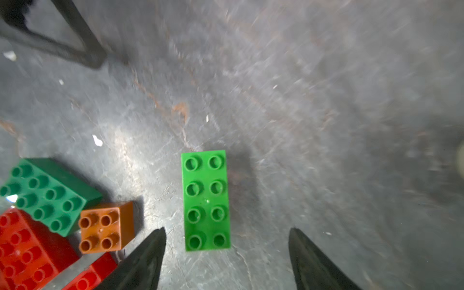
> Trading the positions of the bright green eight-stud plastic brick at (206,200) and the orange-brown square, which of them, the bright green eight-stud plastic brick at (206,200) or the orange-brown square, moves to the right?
the orange-brown square
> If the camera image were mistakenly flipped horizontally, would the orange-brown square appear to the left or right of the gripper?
right
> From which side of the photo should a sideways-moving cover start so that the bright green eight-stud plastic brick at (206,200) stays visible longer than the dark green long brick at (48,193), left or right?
left
